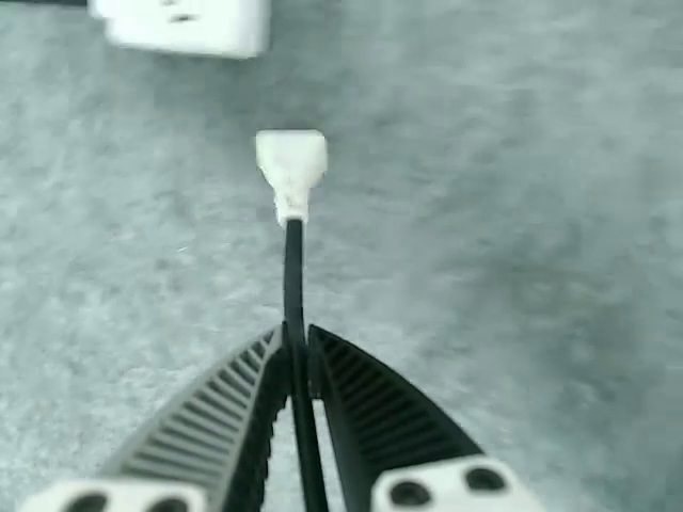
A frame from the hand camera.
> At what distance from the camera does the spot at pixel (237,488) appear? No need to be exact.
0.08 m.
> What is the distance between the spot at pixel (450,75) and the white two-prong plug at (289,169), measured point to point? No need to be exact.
0.07 m.
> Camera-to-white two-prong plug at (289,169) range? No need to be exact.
0.16 m.
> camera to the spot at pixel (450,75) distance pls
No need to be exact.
0.18 m.
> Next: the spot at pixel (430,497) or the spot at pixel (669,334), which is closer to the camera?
The spot at pixel (430,497).
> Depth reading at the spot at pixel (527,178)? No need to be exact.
0.19 m.
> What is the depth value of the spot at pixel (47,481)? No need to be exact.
0.26 m.
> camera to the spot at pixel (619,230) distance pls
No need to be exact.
0.19 m.
